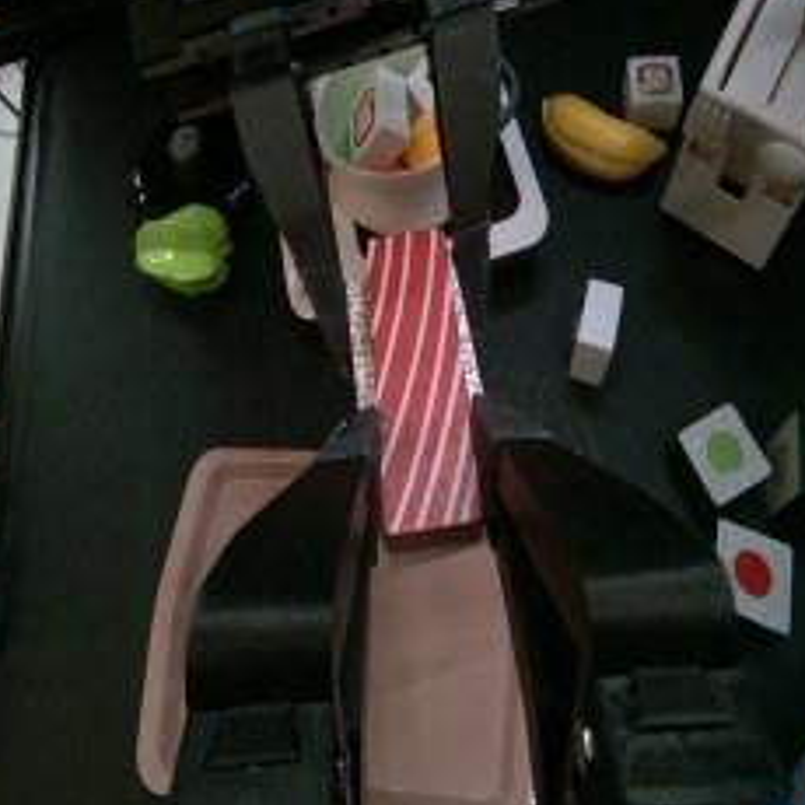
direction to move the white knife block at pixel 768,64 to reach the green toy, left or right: left
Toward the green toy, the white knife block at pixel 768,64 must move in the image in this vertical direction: down.
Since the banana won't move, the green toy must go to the right in the image to meet it.
